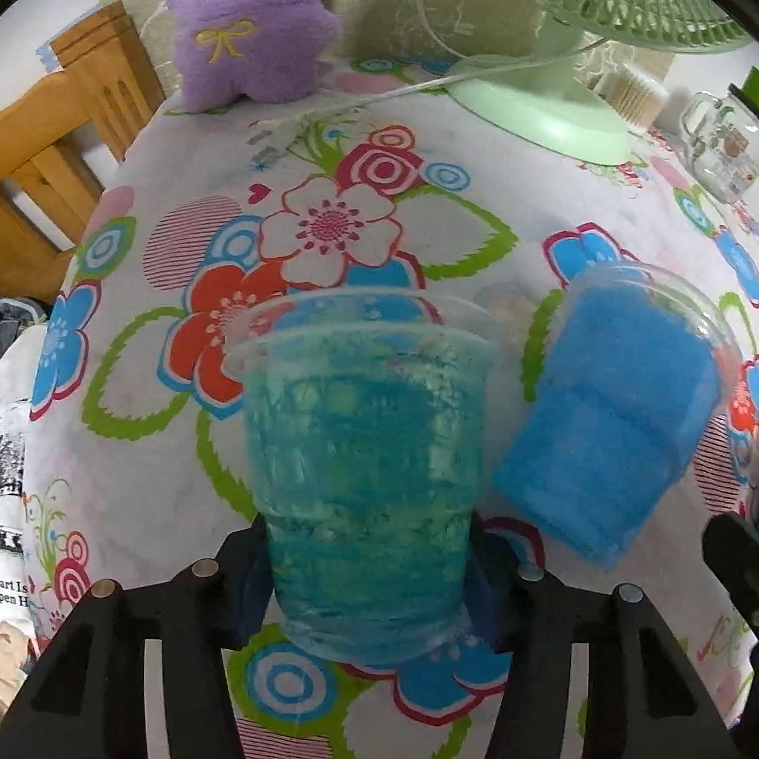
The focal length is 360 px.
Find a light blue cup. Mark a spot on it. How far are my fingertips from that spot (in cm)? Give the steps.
Where the fingertips would meet: at (363, 500), depth ~ 13.1 cm
Light blue cup: at (365, 385), depth ~ 7.4 cm
Ahead = object depth - fingertip depth = 7.4 - 13.1 = -5.7 cm
Right of the fingertips ~ 0.1 cm
Down from the fingertips ~ -3.9 cm
Total distance = sqrt(ahead**2 + right**2 + down**2) = sqrt((-5.7)**2 + 0.1**2 + (-3.9)**2) = 6.9 cm
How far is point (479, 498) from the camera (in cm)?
12.7
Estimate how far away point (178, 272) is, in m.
0.15
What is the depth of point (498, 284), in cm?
14.9
